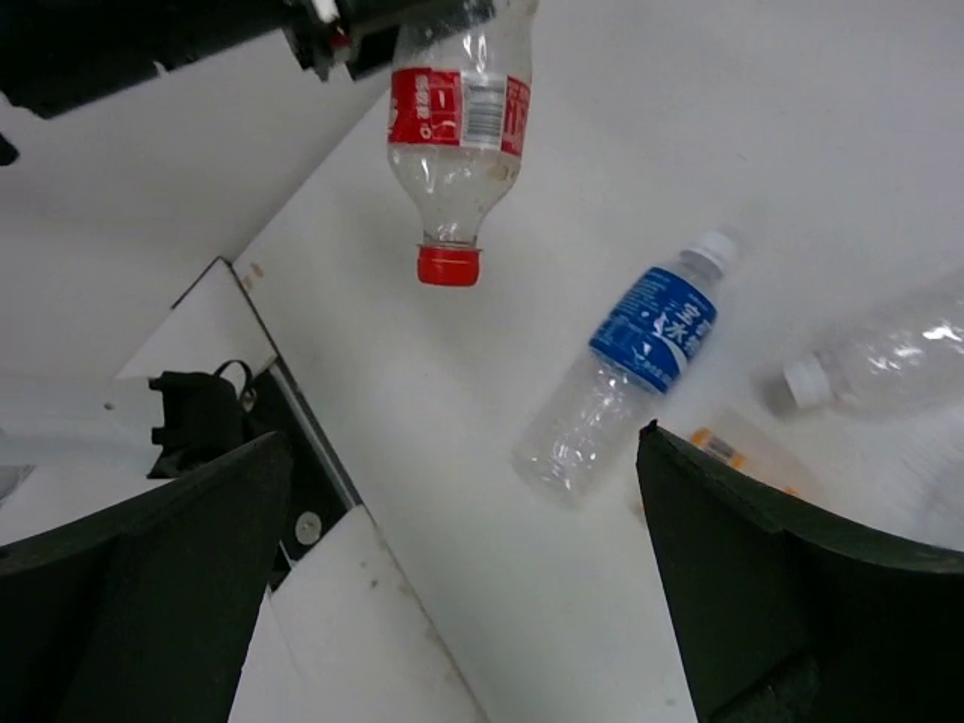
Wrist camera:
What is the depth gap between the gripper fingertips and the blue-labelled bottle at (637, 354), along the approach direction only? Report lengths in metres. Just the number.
0.17
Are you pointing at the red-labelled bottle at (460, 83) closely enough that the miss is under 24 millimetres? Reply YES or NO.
YES
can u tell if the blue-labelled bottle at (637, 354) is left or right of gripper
right
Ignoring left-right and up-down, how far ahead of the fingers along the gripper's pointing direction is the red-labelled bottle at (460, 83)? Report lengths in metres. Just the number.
0.17
